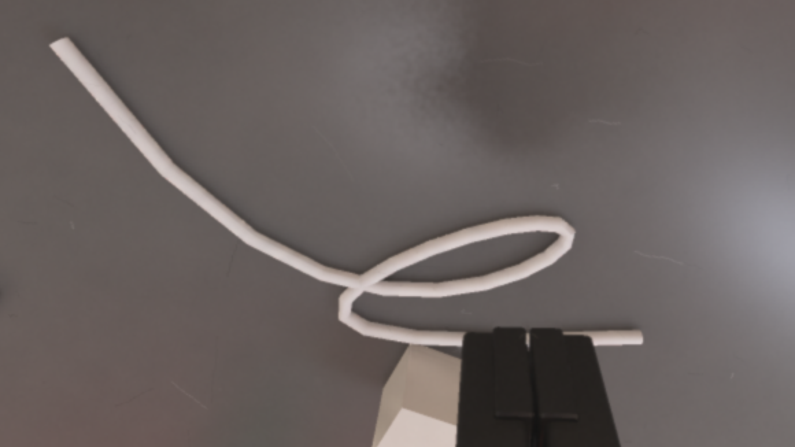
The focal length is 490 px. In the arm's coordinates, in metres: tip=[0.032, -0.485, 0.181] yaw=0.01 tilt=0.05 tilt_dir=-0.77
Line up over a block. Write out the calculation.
Block: pixel (420, 413)
Where the gripper would land: (503, 186)
Gap right in the picture: about -0.032 m
Gap up in the picture: about -0.084 m
Picture right, in the arm's axes = (cos(yaw), sin(yaw)) = (cos(0.01), sin(0.01)) = (1.000, 0.010)
Picture up, in the arm's axes = (-sin(yaw), cos(yaw)) = (-0.010, 1.000)
Move = gap right * picture right + gap up * picture up = -0.032 * (1.000, 0.010) + (-0.084) * (-0.010, 1.000) = (-0.031, -0.084) m
Target = tip + move = (0.032, -0.485) + (-0.031, -0.084) = (0.001, -0.569) m
Length of the move = sqrt((-0.031)^2 + (-0.084)^2) = 0.090 m
Lined up already (within 0.02 m)? 0.090 >= 0.02, so no
